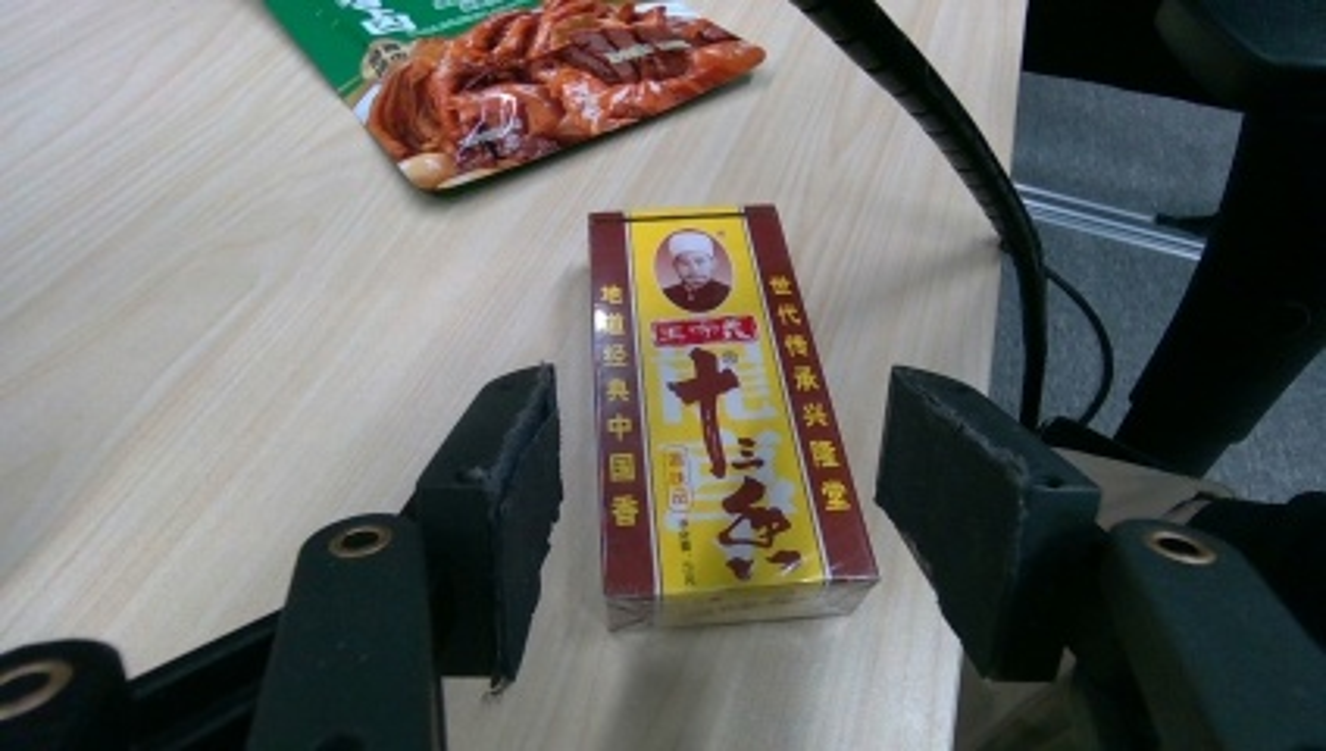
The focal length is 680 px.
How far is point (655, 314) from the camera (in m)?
0.183
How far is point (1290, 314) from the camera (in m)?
0.315
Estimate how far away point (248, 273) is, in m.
0.222
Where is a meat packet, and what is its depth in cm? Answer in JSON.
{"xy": [536, 70], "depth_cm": 27.5}
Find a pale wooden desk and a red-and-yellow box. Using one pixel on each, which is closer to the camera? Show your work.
Pale wooden desk: pixel (201, 298), depth: about 21.5 cm
Red-and-yellow box: pixel (720, 417), depth: about 16.4 cm
Compare the depths: 16.4 < 21.5
Answer: red-and-yellow box
